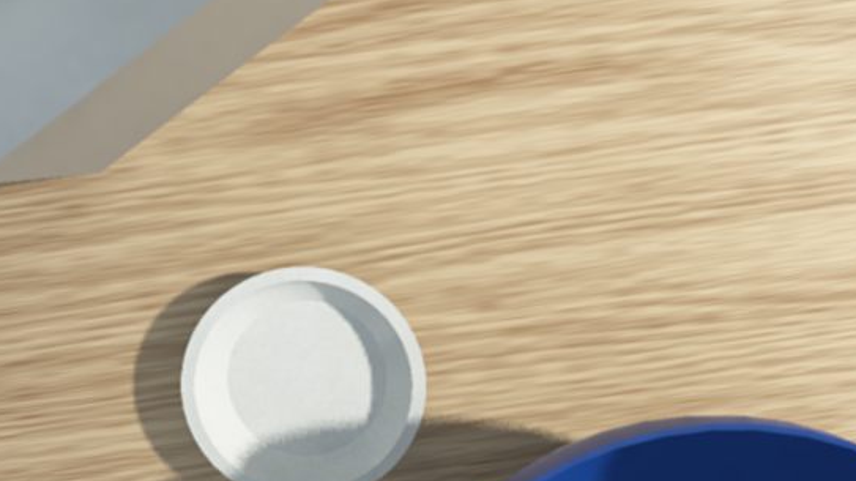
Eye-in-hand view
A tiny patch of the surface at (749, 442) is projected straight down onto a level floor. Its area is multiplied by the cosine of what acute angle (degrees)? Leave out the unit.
52
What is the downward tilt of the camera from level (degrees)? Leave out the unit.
82
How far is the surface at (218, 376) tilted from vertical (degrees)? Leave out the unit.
53
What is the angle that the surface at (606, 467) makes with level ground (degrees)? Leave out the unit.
42
